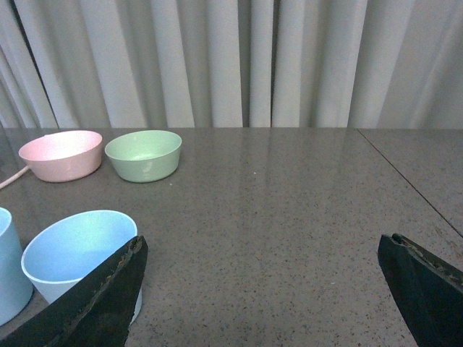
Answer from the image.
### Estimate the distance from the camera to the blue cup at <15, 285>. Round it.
24 cm.

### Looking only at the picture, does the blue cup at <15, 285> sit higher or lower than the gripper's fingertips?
Lower.

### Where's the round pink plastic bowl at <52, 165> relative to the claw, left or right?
Left.

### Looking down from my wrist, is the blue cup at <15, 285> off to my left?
Yes.

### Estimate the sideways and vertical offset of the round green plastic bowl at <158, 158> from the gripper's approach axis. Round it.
Left 11 cm, down 11 cm.

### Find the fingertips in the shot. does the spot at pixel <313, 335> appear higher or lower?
Lower.

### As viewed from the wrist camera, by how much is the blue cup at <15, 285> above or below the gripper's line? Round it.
Down 13 cm.

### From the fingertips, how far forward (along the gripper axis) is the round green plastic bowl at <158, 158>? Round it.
29 cm.

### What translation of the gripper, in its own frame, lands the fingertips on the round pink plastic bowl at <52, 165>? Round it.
Left 26 cm, down 12 cm, forward 28 cm.

